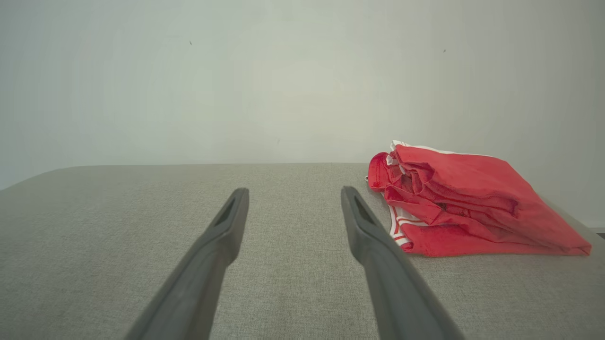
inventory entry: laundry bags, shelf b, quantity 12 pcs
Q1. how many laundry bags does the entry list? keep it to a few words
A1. 12 pcs

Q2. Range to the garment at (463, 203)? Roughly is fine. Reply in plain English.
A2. Around 0.23 meters.

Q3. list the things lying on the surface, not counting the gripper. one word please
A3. clothing

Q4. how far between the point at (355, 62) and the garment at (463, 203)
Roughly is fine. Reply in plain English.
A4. Just about 0.41 meters.

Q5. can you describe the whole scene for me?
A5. a crumpled red garment with white trim lies on the right side of a plain grey surface. there's a bare pale wall behind it, and two dark gripper fingers reach in from the bottom. the rest of the surface looks empty.

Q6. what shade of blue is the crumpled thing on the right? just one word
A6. red

